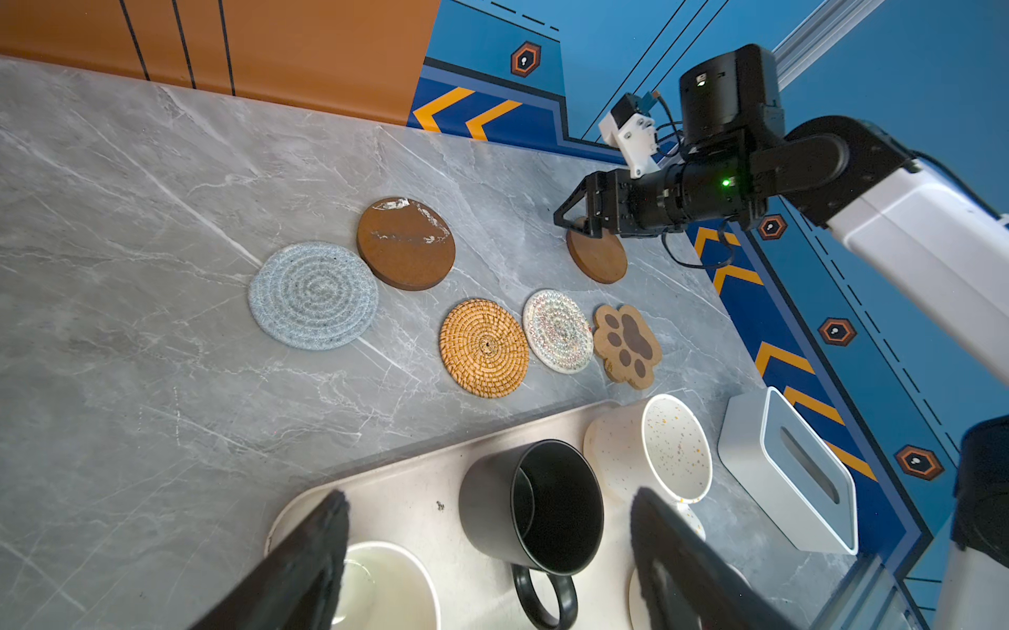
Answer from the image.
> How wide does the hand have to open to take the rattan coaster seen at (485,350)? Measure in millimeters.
roughly 106 mm
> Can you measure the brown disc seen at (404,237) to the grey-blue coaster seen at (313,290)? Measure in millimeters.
roughly 111 mm
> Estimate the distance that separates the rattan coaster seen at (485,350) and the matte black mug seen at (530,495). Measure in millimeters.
roughly 141 mm
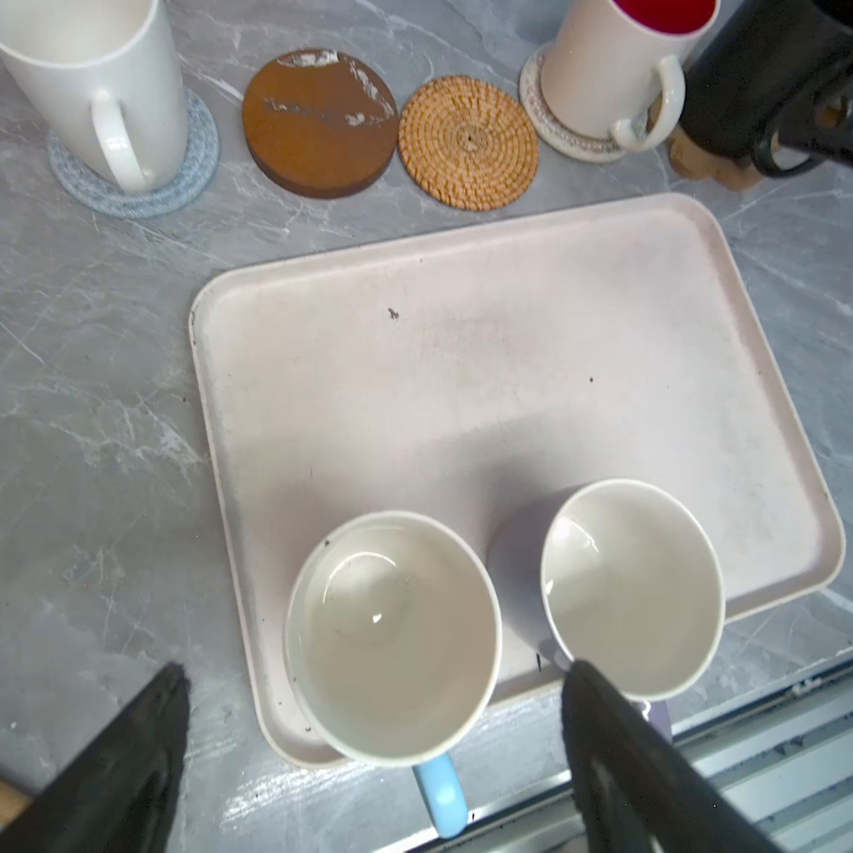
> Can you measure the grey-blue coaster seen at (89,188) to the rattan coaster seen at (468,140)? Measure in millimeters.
roughly 264 mm
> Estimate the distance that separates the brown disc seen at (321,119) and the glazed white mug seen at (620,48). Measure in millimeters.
roughly 196 mm
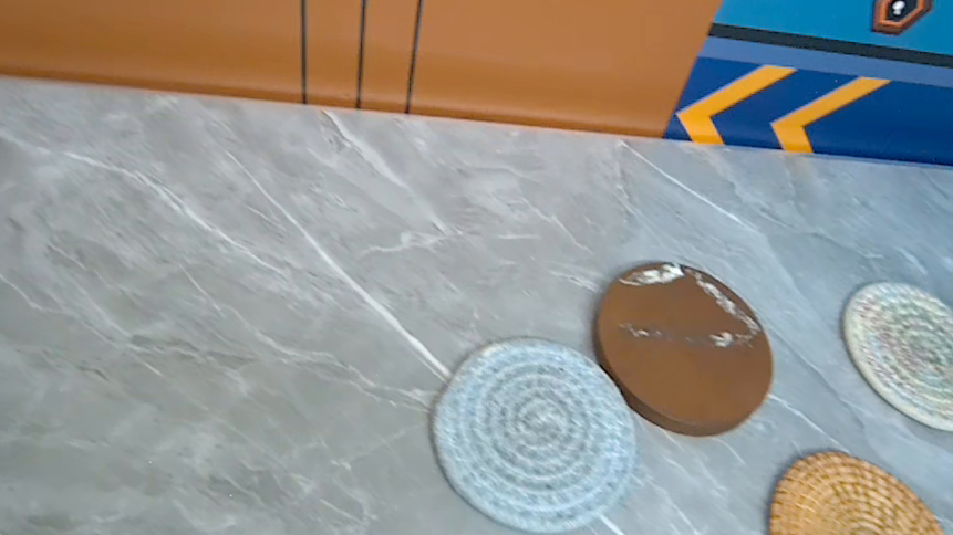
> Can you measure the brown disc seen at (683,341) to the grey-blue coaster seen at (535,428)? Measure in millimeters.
roughly 111 mm
